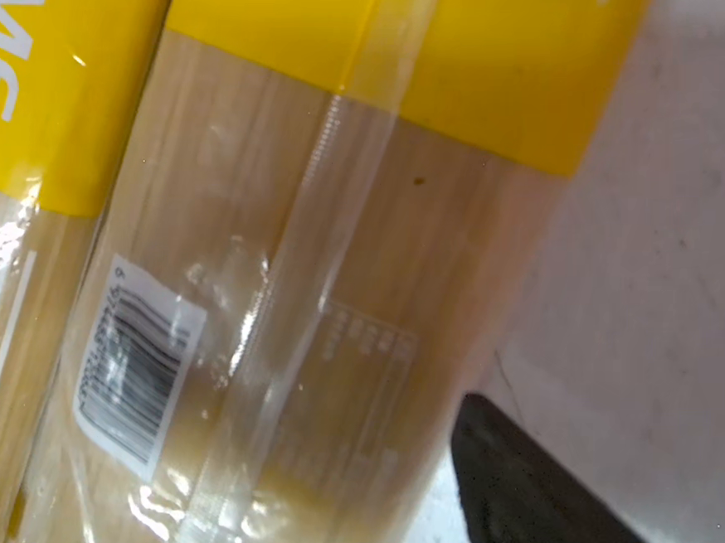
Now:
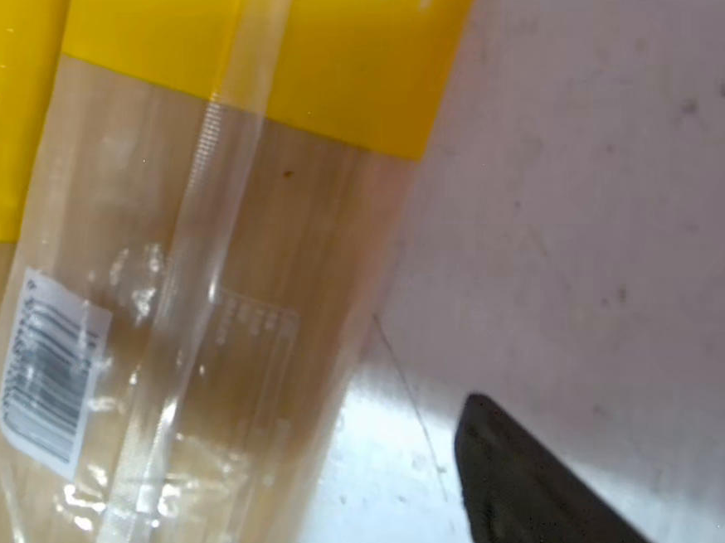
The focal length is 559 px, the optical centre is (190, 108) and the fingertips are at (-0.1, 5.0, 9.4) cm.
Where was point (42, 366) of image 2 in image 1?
[126, 359]
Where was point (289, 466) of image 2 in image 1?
[391, 500]
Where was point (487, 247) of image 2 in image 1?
[637, 286]
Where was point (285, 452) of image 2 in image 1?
[389, 485]
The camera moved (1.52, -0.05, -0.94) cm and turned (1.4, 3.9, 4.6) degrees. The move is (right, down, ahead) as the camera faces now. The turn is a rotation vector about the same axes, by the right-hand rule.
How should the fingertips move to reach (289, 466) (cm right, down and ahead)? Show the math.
Same point in image 1: (391, 500)
Lens distortion: small
With the camera's turn undone = (391, 500) rotated by (-1.4, -3.9, -4.6) degrees = (383, 495)
Parallax in x = 383 - 289 = 94 px
Pixels from centre = 383 - 190 = 193 px
Depth = (focal length * move right - pixels from centre * move ahead) / parallax = (559 * 1.52 - 193 * (-0.94)) / 94 = (849.68 - (-181.42)) / 94 = 1031.1 / 94 = 11.0 cm
Right of the camera ~ 2.0 cm
Down from the camera ~ 6.6 cm
Offset = (right, down, depth) - fingertips = (2.0, 6.6, 11.0) - (-0.1, 5.0, 9.4) = (2.1, 1.6, 1.6) cm
If I closed now, would that point be between the fingertips? no
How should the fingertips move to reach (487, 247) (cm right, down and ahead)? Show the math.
Same point in image 1: (637, 286)
Lens distortion: small
With the camera's turn undone = (637, 286) rotated by (-1.4, -3.9, -4.6) degrees = (593, 258)
Parallax in x = 593 - 487 = 106 px
Pixels from centre = 593 - 190 = 403 px
Depth = (focal length * move right - pixels from centre * move ahead) / parallax = (559 * 1.52 - 403 * (-0.94)) / 106 = (849.68 - (-378.82)) / 106 = 1228.5 / 106 = 11.6 cm
Right of the camera ~ 6.2 cm
Down from the camera ~ 2.7 cm
Offset = (right, down, depth) - fingertips = (6.2, 2.7, 11.6) - (-0.1, 5.0, 9.4) = (6.3, -2.3, 2.2) cm
If I closed now, would that point be between the fingertips? no
